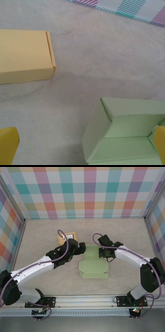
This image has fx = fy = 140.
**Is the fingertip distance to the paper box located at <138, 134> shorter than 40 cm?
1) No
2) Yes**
2)

